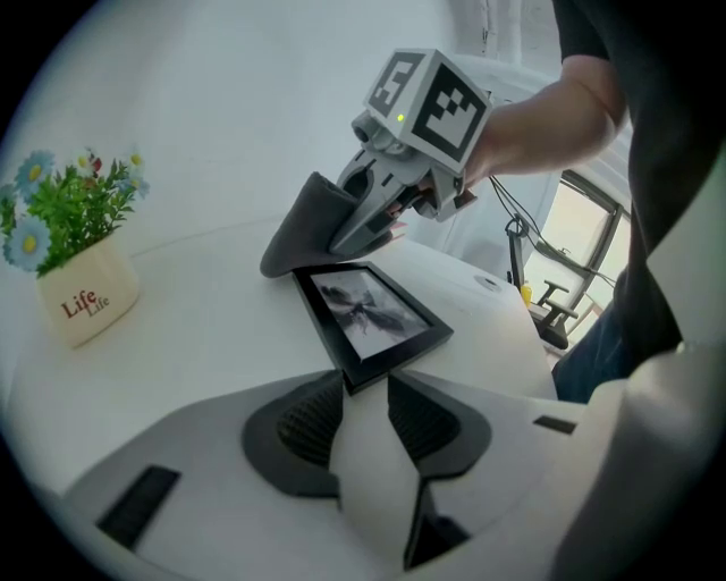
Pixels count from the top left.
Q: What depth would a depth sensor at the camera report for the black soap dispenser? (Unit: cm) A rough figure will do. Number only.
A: no black soap dispenser in view
Q: More than 6cm between the camera and the surface at (464,381)?
A: yes
Q: How far from the cloth at pixel (301,232) is the surface at (335,439)? (Unit: cm) A rough figure will do. Number only.
A: 16
Q: What is the distance between the camera and the surface at (388,303)? (Unit: cm) A rough figure will do. Number only.
A: 18
